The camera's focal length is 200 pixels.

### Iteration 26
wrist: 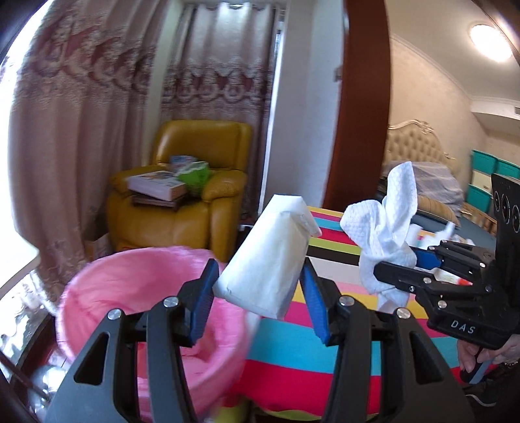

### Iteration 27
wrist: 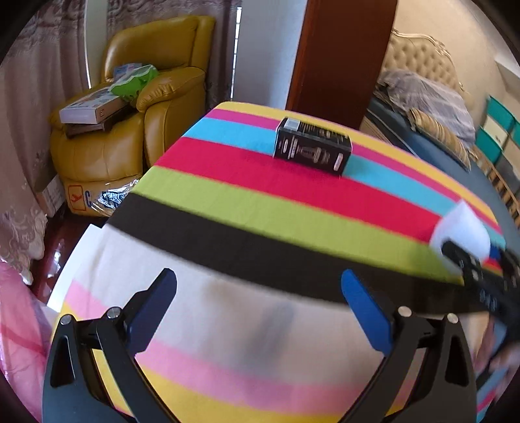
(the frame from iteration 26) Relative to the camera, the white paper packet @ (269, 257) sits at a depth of 0.09 metres.
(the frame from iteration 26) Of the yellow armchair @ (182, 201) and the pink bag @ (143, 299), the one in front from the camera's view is the pink bag.
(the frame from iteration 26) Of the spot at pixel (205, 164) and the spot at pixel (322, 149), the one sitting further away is the spot at pixel (205, 164).
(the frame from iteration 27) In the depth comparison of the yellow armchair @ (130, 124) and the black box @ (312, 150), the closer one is the black box.
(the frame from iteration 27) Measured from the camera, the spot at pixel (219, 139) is 0.25 metres away.
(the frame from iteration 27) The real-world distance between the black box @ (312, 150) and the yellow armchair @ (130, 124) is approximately 0.82 metres.
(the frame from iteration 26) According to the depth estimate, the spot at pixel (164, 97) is 1.53 metres from the camera.
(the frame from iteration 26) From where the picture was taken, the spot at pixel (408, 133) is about 1.74 metres away.
